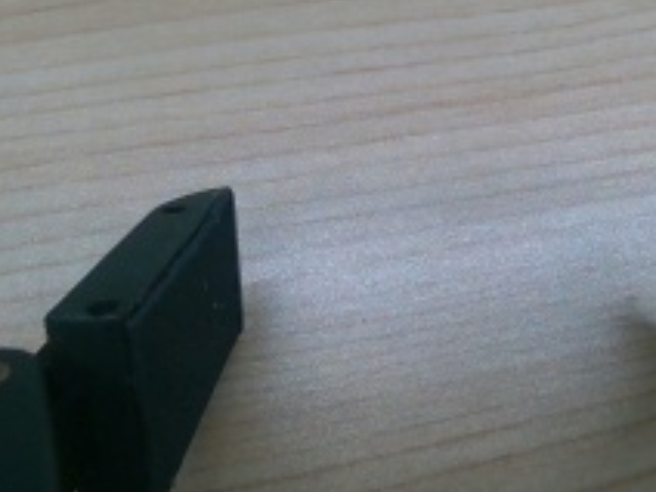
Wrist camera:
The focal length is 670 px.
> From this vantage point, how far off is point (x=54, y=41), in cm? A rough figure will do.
Somewhere near 14 cm.
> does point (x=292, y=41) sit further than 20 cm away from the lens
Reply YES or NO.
NO
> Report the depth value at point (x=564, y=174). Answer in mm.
That's 123 mm.
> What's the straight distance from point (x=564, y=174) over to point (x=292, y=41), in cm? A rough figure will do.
Somewhere around 6 cm.
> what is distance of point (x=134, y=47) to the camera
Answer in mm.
It's about 141 mm away.
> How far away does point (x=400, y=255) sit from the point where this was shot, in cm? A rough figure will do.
About 12 cm from the camera.
